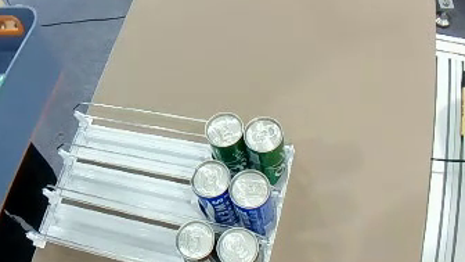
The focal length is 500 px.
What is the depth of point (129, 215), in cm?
78.6
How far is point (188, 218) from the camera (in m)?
0.759
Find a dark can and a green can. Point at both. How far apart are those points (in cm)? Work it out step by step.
Dark can: pixel (252, 190), depth ≈ 61.0 cm
Green can: pixel (263, 135), depth ≈ 63.7 cm
Gap in the image plane ≈ 7.3 cm
Depth gap = 63.7 - 61.0 = 2.7 cm
Total distance = √(gap in the image plane² + depth gap²) = √(7.3² + 2.7²) = 7.8 cm
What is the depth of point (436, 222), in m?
0.803
